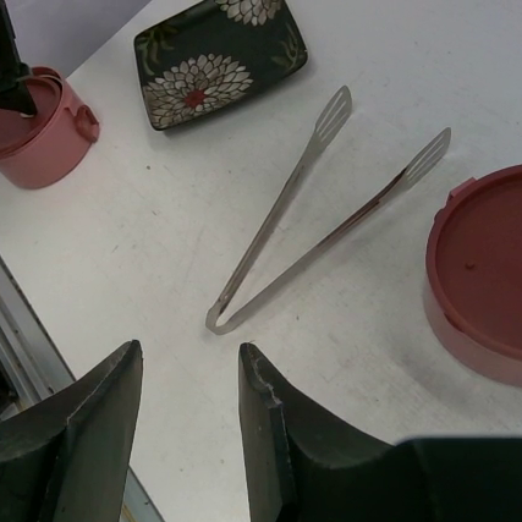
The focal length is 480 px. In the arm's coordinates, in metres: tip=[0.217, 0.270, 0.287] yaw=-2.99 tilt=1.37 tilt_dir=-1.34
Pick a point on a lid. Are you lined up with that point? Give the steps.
Lid: pixel (515, 238)
Where the gripper would land if lowered vertically: (321, 468)
Offset right in the picture ≈ 0.157 m
Offset up in the picture ≈ 0.135 m
Picture right, in the arm's axes = (cos(yaw), sin(yaw)) = (cos(-2.99), sin(-2.99)) = (-0.989, -0.151)
Picture up, in the arm's axes = (-sin(yaw), cos(yaw)) = (0.151, -0.989)
Move = offset right × picture right + offset up × picture up = 0.157 × (-0.989, -0.151) + 0.135 × (0.151, -0.989) = (-0.135, -0.157) m
Goal = tip + move = (0.217, 0.270) + (-0.135, -0.157) = (0.082, 0.113) m
Distance to move = √((-0.135)² + (-0.157)²) = 0.207 m
Lined up (within 0.02 m)? 0.207 ≥ 0.02, so no
